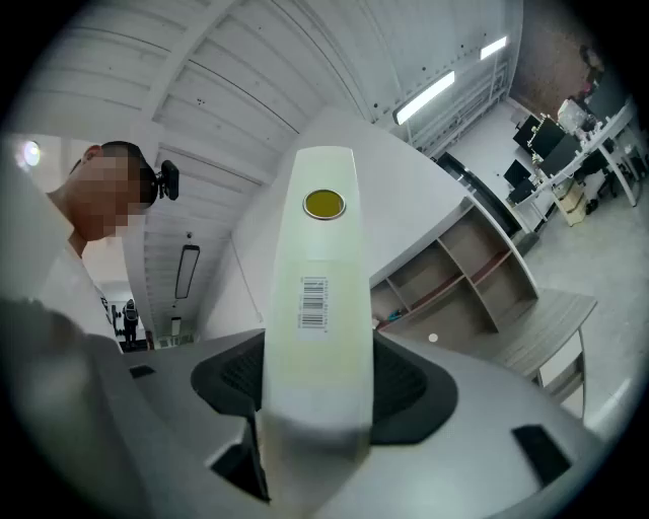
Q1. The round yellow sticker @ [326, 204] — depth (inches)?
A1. The camera is 4.0 inches from the round yellow sticker @ [326, 204].

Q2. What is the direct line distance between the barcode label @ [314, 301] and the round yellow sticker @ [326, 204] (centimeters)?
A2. 6.4 centimeters or so.

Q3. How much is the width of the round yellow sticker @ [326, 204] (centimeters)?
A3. Roughly 2.8 centimeters.

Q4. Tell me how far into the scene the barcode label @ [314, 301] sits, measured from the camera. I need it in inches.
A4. 3.2 inches.

